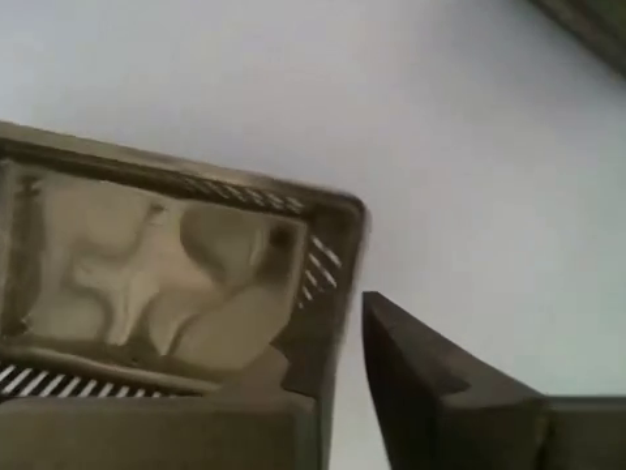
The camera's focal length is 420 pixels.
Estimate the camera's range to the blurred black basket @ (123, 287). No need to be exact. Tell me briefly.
It's roughly 16 cm from the lens.
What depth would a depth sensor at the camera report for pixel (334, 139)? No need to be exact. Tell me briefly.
About 18 cm from the camera.
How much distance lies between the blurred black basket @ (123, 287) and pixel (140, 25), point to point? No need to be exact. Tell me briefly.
The distance is about 11 cm.
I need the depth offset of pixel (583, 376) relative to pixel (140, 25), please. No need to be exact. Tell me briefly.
3 cm farther.
